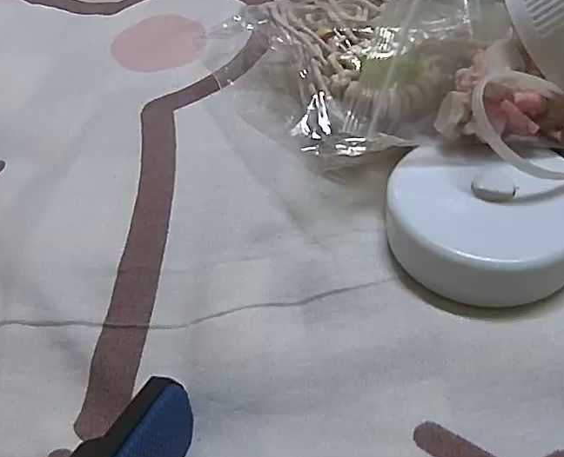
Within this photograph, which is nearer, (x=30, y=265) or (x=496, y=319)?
(x=496, y=319)

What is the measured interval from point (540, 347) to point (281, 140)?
0.095m

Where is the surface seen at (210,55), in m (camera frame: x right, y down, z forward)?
(-0.030, -0.067, 0.200)

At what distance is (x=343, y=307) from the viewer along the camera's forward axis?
119 millimetres

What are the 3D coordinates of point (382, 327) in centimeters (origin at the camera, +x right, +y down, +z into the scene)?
(2.2, 2.2, 11.4)

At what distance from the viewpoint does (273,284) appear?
0.418ft

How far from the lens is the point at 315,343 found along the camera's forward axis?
0.375 feet

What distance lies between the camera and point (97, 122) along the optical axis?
0.185 m

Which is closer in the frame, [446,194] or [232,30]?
[446,194]

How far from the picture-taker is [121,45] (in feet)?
0.713

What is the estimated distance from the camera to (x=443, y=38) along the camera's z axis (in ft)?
0.447

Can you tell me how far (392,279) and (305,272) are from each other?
0.021 m

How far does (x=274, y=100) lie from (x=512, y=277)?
3.93 inches

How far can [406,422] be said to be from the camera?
98mm

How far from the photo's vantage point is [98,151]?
0.568 ft

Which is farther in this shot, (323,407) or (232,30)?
(232,30)

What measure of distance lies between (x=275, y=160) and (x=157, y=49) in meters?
0.093
